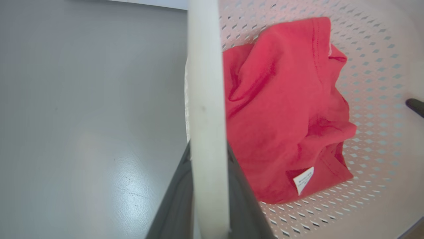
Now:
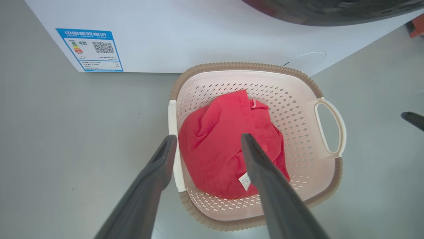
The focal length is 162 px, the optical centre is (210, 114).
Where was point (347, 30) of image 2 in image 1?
out of view
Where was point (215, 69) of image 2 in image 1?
out of view
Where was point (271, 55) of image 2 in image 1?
out of view
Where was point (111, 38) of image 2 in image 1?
out of view
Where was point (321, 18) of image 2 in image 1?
out of view
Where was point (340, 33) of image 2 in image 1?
out of view
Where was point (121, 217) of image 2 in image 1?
on the gripper
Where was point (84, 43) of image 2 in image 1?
out of view
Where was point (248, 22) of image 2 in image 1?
out of view
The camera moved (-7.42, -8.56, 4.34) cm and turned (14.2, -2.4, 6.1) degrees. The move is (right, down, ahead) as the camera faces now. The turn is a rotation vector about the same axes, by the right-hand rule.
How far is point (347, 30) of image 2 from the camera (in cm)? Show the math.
In image 1: out of view, so can't triangulate
Estimated depth ≈ 28.4 cm
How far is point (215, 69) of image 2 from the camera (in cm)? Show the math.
In image 1: out of view, so can't triangulate
Estimated depth ≈ 24.5 cm
